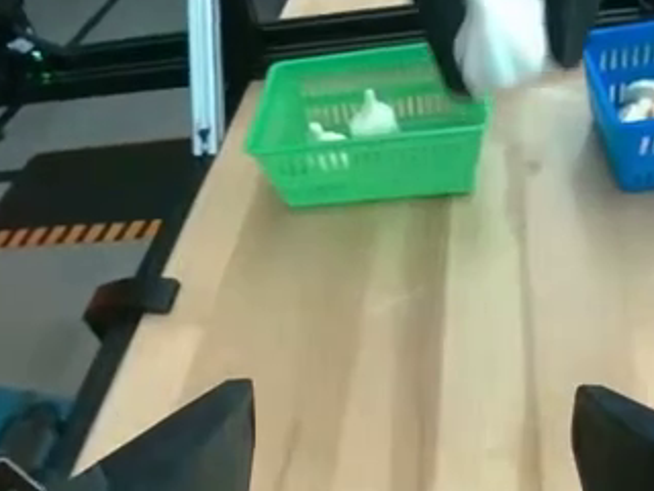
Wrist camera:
### Of the point at [197, 166] and the point at [266, 156], which one is farther from the camera?
The point at [197, 166]

### How far is the point at [213, 402] to the point at [197, 166]?
44.3 centimetres

### The point at [317, 451] vs the point at [368, 60]: is the first one farther from the camera? True or false?
False

### Estimate how far the point at [368, 60] lies from the point at [266, 156] in the physical scene.
11.7 centimetres

### distance camera the point at [352, 453]
30.8 centimetres

### Out of the point at [213, 402] and the point at [397, 7], which is closer in?
The point at [213, 402]

